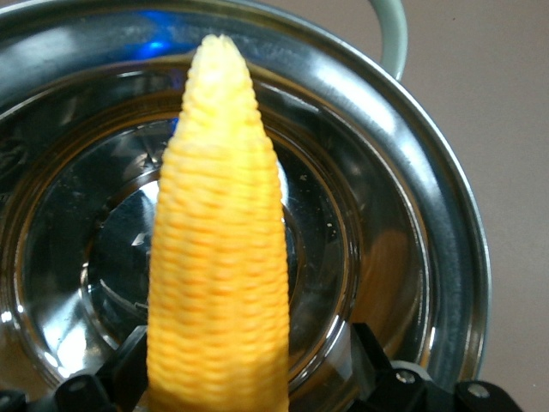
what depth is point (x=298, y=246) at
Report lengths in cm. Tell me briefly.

21.9 cm from the camera.

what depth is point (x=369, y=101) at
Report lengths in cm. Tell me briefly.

11.9 cm from the camera.

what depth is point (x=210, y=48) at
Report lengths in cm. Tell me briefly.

10.6 cm from the camera.

